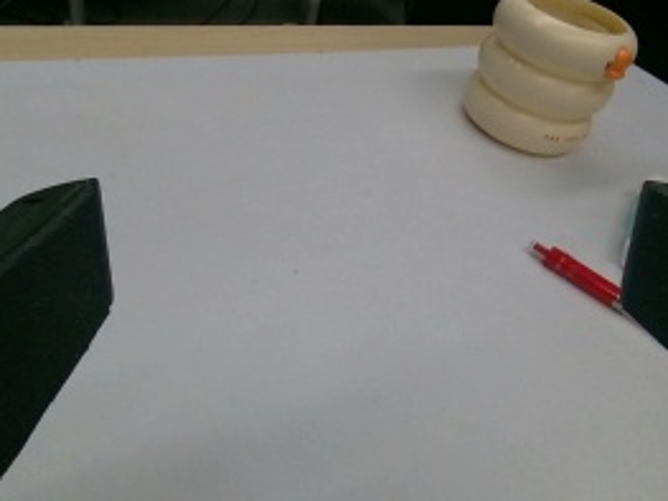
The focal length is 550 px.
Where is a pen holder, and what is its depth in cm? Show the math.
Position in the image: (560, 44)
Edge pixels: (480, 45), (608, 96)
Size in pixels = √((608 - 480)² + (96 - 45)²) = 138 px
Physical size ≈ 9.7 cm
Distance = focal length · physical size / size in pixels = 550 · 9.7 / 138 = 38.7 cm
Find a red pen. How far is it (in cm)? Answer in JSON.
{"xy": [585, 278], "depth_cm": 31.1}
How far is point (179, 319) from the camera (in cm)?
24.2
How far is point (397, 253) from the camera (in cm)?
30.5
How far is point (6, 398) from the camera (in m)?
0.066
